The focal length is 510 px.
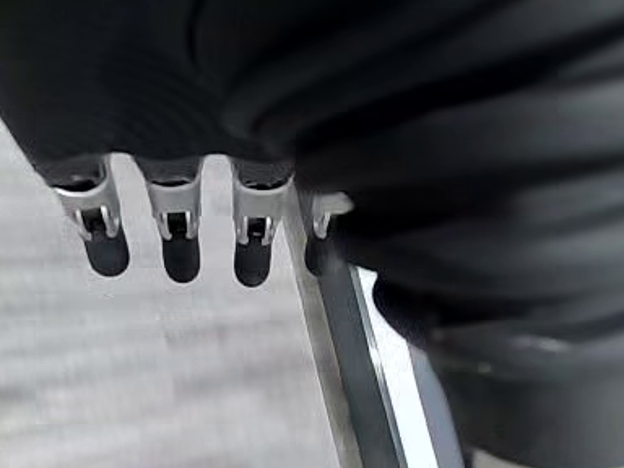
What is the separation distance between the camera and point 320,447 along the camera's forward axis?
0.706m

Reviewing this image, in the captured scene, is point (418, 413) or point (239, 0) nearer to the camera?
point (239, 0)

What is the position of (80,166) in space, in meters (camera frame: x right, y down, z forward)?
(-0.049, -0.014, 0.108)

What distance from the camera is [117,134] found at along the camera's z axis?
0.282 feet

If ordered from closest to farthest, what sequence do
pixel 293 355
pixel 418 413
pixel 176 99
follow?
pixel 176 99, pixel 418 413, pixel 293 355

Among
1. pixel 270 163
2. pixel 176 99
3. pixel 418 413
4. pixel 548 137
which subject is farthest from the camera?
pixel 418 413

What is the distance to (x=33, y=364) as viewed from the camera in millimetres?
530

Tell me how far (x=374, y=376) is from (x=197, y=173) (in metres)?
0.562

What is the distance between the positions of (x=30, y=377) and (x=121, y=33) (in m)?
0.574

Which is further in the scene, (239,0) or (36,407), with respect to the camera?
(36,407)

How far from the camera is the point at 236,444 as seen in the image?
0.633m

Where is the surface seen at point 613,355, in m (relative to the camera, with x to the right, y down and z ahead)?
(0.032, 0.013, 0.057)

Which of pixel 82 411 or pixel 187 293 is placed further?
pixel 187 293

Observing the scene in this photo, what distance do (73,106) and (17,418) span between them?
1.825ft

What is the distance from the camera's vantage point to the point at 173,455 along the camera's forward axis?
58.2 cm

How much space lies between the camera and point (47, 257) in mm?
576

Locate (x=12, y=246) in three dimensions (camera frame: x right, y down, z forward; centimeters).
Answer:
(-34.4, 1.2, 55.9)

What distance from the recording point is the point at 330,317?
0.765m

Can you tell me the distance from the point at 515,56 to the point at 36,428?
60.6 centimetres

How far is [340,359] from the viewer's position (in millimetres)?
753

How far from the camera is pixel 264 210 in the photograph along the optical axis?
15.1 cm

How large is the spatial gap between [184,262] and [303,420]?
56.1 centimetres

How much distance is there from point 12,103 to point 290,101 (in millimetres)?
47
